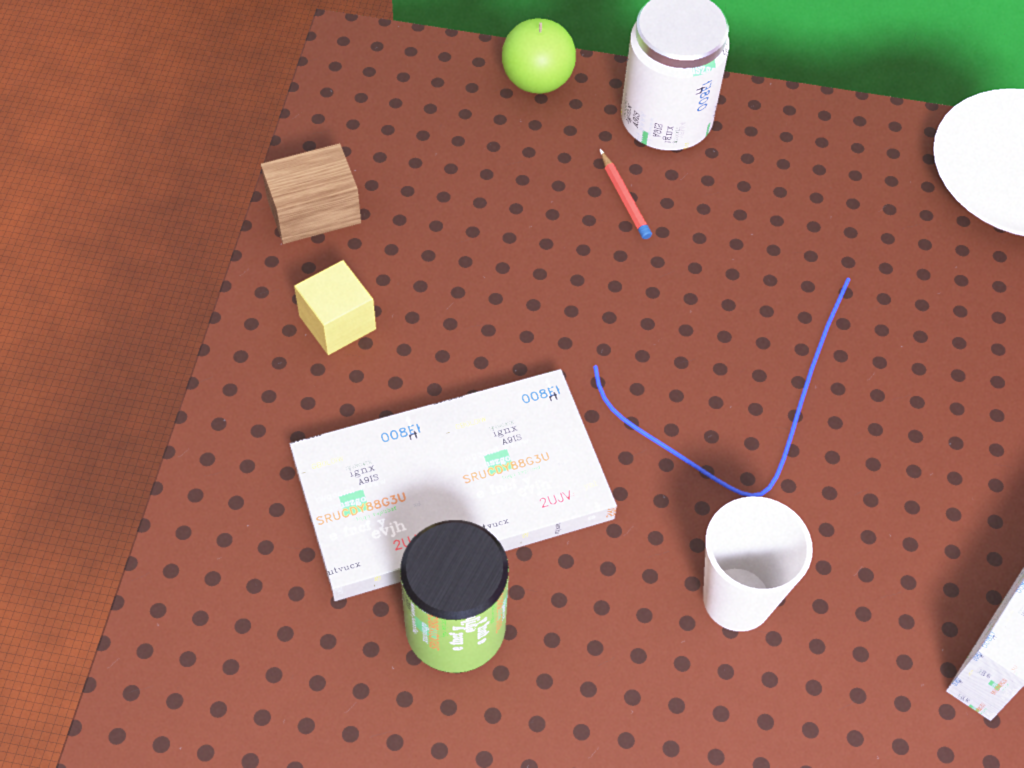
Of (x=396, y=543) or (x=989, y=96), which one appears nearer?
(x=396, y=543)

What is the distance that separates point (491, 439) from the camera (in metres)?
1.170

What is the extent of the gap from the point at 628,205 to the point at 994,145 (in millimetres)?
345

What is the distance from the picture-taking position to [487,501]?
1.142 m

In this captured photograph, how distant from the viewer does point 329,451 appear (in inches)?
45.68

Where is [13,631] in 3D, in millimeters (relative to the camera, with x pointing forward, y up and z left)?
(2091, -344, 693)

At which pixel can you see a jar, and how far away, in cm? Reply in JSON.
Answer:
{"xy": [674, 72], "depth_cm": 126.6}

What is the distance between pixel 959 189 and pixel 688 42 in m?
0.280

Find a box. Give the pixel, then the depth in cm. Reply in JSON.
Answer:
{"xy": [451, 471], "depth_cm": 115.4}

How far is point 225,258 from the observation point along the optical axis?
242.5 cm

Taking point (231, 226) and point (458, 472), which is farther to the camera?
point (231, 226)

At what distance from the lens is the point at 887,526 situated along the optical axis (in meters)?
1.167

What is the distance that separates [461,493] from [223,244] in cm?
139.9

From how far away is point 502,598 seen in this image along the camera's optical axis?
1025 mm

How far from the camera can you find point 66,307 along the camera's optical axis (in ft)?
7.772

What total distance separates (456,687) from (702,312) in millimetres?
387

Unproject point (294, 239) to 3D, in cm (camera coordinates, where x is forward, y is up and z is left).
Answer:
(129.1, 12.4, 18.7)

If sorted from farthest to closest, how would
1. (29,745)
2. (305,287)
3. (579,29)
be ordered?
(29,745) > (579,29) > (305,287)

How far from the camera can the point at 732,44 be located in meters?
1.814
